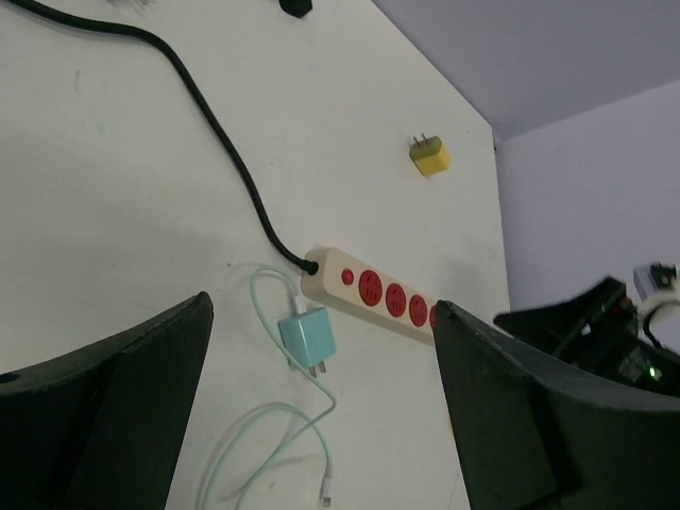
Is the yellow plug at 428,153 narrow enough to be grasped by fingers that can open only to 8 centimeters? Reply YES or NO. YES.
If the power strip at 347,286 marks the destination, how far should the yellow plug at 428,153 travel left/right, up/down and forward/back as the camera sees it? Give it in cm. left by 11.4, then down by 16.9, then back by 17.3
